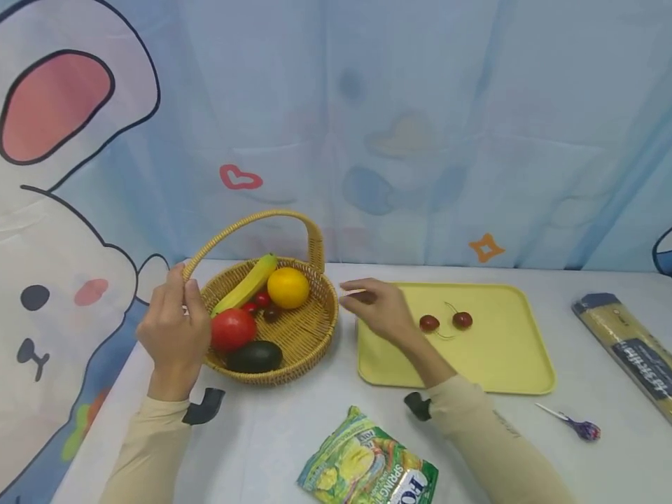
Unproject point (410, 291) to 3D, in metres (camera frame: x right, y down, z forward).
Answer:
(0.145, 0.085, 0.672)

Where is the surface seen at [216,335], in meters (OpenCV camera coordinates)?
(-0.197, 0.153, 0.560)

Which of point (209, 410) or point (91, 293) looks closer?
point (209, 410)

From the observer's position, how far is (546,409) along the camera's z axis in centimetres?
51.1

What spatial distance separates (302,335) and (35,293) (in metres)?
0.405

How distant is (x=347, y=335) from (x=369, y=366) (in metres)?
0.072

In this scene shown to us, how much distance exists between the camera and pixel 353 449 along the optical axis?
47.2 cm

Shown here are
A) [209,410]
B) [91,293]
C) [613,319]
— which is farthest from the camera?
[613,319]

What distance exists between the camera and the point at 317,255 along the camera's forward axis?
0.601 meters

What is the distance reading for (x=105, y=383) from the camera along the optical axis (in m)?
0.592

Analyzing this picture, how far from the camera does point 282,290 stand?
2.009ft

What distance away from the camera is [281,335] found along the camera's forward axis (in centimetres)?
62.4

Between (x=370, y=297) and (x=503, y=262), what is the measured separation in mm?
370

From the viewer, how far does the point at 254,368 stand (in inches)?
20.82

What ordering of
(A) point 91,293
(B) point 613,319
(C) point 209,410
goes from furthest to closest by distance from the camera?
(B) point 613,319 > (A) point 91,293 > (C) point 209,410

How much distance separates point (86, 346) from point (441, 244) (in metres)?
0.655

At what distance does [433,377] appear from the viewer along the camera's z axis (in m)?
0.424

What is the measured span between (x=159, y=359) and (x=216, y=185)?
1.054 ft

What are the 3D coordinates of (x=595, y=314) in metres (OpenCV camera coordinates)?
(0.446, 0.120, 0.604)

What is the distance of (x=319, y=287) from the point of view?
64.8 cm

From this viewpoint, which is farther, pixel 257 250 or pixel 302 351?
pixel 257 250

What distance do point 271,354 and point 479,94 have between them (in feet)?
1.670
